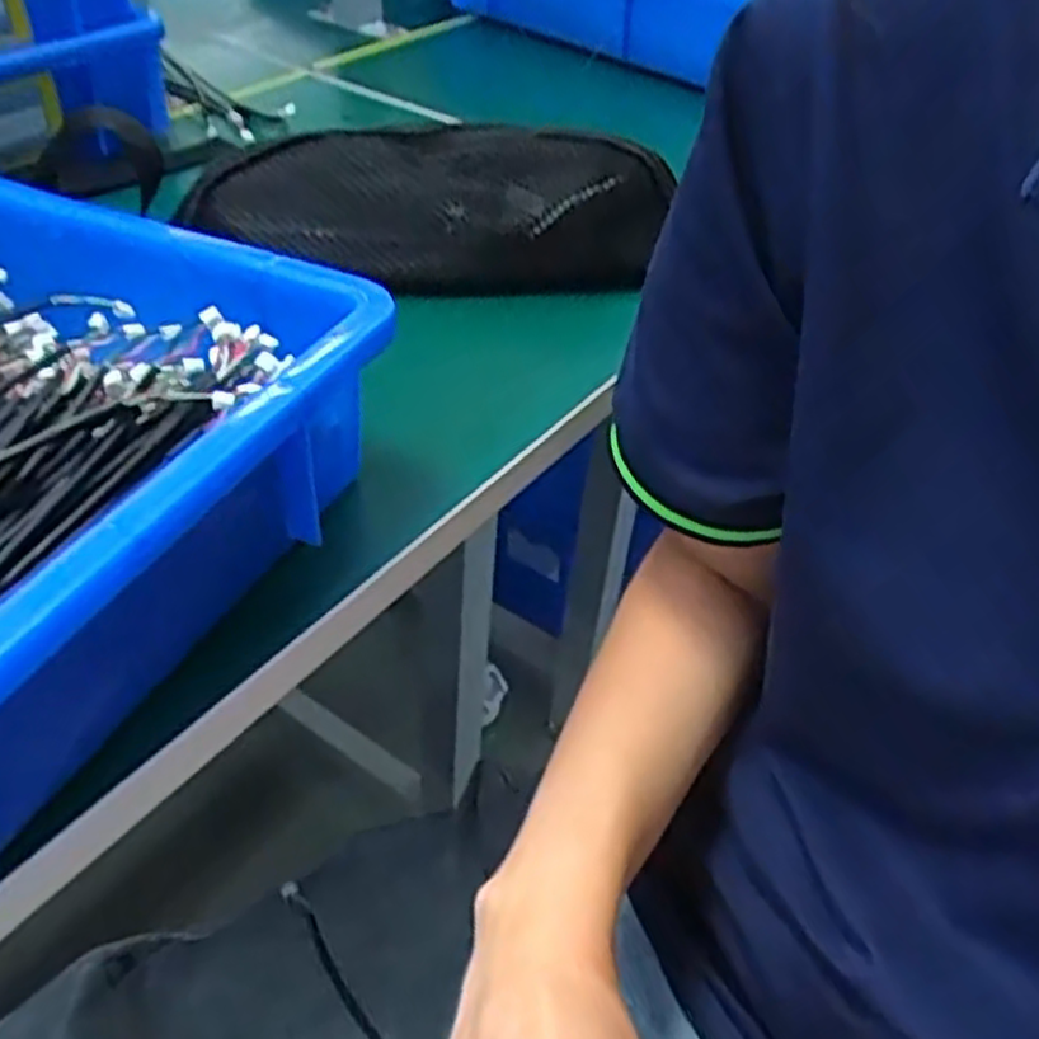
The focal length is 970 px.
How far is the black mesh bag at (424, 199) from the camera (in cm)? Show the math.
Edges: (173, 222), (671, 202)
Physical size ≈ 25.3 cm
Size in the image = √((671 − 173)² + (222 − 202)²) = 498 px
Distance = focal length × physical size / size in the image = 970 × 25.3 / 498 = 49.3 cm
